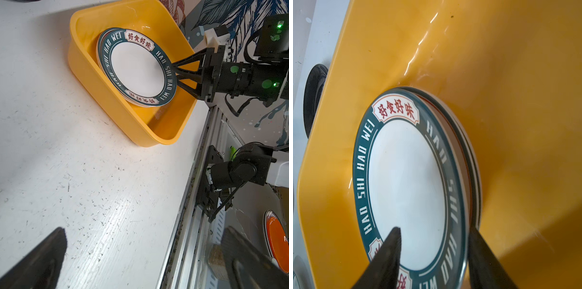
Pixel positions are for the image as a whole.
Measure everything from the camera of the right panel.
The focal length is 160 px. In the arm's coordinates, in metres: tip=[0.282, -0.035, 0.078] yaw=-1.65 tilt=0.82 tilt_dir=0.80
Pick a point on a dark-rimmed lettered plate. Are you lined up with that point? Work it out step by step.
Dark-rimmed lettered plate: pixel (408, 180)
Spot straight below the gripper: (448, 223)
Gap right in the image ≈ -0.057 m
Gap up in the image ≈ 0.018 m
Image right, in the arm's axes = (cos(yaw), sin(yaw)) = (cos(-1.65), sin(-1.65)) = (-0.079, -0.997)
Image up, in the arm's axes = (-sin(yaw), cos(yaw)) = (0.997, -0.079)
Move = gap right × image right + gap up × image up = -0.057 × (-0.079, -0.997) + 0.018 × (0.997, -0.079) = (0.022, 0.055) m
New position = tip + move = (0.282, -0.035) + (0.022, 0.055) = (0.304, 0.020) m
Length of the move = √(0.022² + 0.055²) = 0.059 m
Lined up (within 0.02 m)? 0.059 ≥ 0.02, so no
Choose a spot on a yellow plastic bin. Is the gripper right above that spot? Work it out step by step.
Yellow plastic bin: pixel (554, 125)
Spot straight below the gripper: (448, 223)
Gap right in the image ≈ 0.055 m
Gap up in the image ≈ 0.061 m
Image right, in the arm's axes = (cos(yaw), sin(yaw)) = (cos(-1.65), sin(-1.65)) = (-0.079, -0.997)
Image up, in the arm's axes = (-sin(yaw), cos(yaw)) = (0.997, -0.079)
Move = gap right × image right + gap up × image up = 0.055 × (-0.079, -0.997) + 0.061 × (0.997, -0.079) = (0.056, -0.060) m
New position = tip + move = (0.282, -0.035) + (0.056, -0.060) = (0.338, -0.095) m
Length of the move = √(0.056² + (-0.060)²) = 0.082 m
Lined up (within 0.02 m)? 0.082 ≥ 0.02, so no
